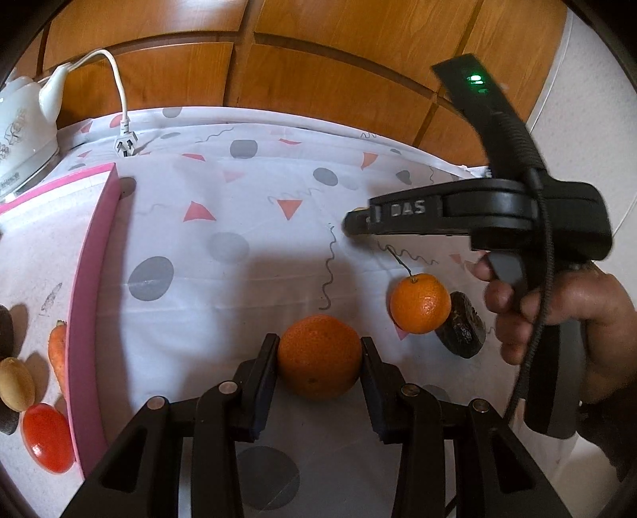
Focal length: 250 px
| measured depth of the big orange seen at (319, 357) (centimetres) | 9.5 |
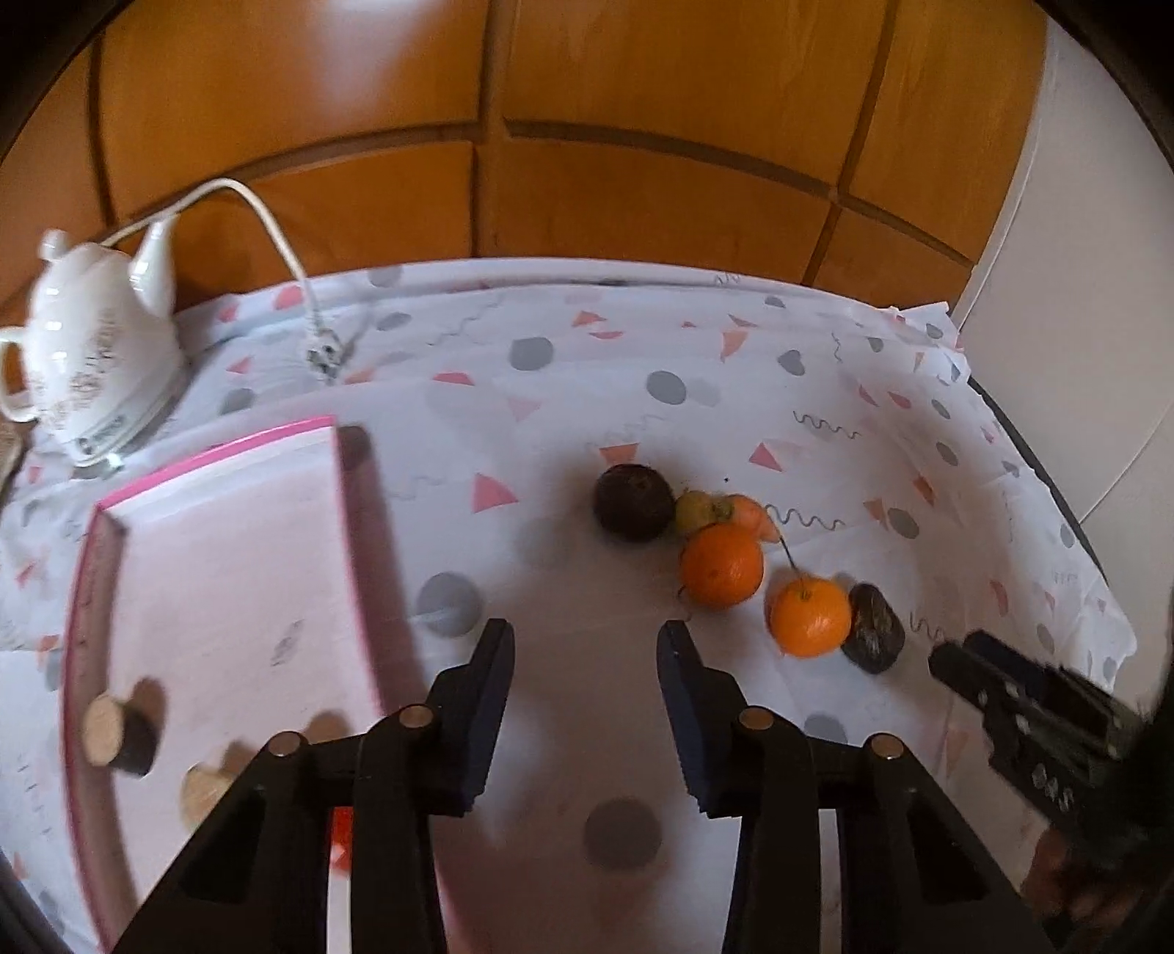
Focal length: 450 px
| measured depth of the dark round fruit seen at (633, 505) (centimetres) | 22.1 |
